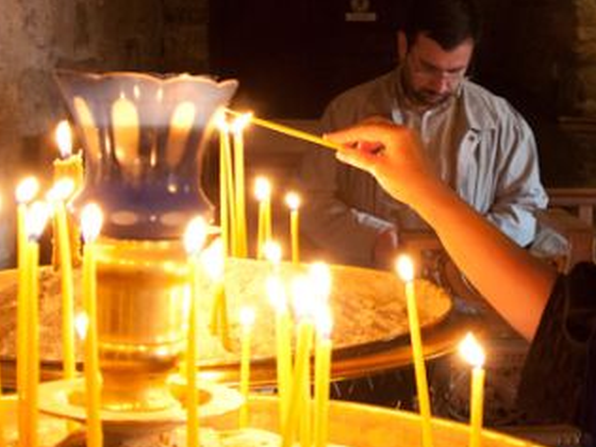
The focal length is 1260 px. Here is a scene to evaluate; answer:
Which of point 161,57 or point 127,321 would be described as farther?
point 161,57

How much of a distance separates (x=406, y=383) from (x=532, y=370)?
206 mm

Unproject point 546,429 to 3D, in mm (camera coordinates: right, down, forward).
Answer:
(604, 503, 3031)

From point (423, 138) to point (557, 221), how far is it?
541 millimetres

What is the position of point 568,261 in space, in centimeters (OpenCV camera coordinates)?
(84, 12, 386)

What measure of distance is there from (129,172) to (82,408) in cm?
18

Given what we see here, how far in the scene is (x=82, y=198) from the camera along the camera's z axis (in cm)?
100

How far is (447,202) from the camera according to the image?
6.81 ft

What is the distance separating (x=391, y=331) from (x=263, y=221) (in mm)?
240

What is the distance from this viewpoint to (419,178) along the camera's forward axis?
6.74ft

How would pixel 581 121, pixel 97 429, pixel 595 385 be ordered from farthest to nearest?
1. pixel 581 121
2. pixel 595 385
3. pixel 97 429

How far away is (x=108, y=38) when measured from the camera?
6.78 metres

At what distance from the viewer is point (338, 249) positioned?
3982mm

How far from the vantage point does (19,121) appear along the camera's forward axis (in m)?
4.45

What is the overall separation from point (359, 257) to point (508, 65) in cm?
484

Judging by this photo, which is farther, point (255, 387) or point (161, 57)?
point (161, 57)

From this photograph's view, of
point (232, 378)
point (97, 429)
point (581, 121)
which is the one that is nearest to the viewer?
point (97, 429)

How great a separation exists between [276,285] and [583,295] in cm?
98

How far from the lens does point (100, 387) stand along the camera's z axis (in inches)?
39.9

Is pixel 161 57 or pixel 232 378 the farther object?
pixel 161 57

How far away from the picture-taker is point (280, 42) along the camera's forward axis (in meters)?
9.19

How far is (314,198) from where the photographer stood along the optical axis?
4100 millimetres

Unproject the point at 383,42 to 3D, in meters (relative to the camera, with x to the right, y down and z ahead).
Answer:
(0.63, -1.33, 9.20)
